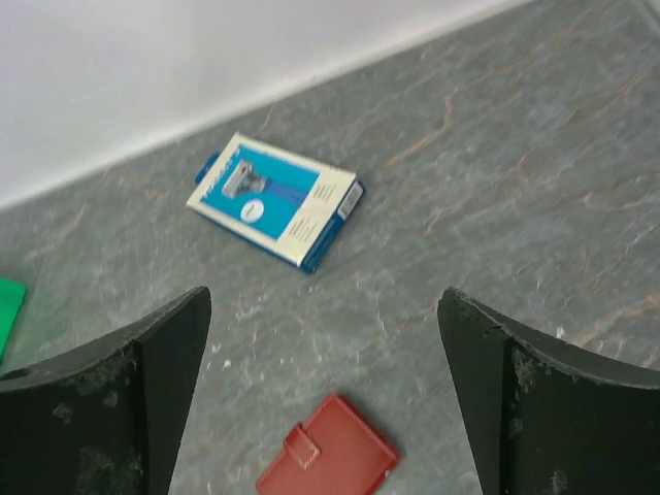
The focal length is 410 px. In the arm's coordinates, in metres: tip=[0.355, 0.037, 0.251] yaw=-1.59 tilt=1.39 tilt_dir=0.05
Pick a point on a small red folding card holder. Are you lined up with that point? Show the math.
Small red folding card holder: at (333, 454)
Spot straight below the gripper: (424, 389)
Error right in the picture ≈ -0.078 m
Error up in the picture ≈ -0.049 m
Picture right, in the arm's axes = (cos(yaw), sin(yaw)) = (cos(-1.59), sin(-1.59)) = (-0.019, -1.000)
Picture up, in the arm's axes = (-sin(yaw), cos(yaw)) = (1.000, -0.019)
Move = error right × picture right + error up × picture up = -0.078 × (-0.019, -1.000) + (-0.049) × (1.000, -0.019) = (-0.048, 0.079) m
Target = tip + move = (0.355, 0.037) + (-0.048, 0.079) = (0.307, 0.116) m
Distance to move = √((-0.048)² + 0.079²) = 0.092 m
Lined up (within 0.02 m)? 0.092 ≥ 0.02, so no
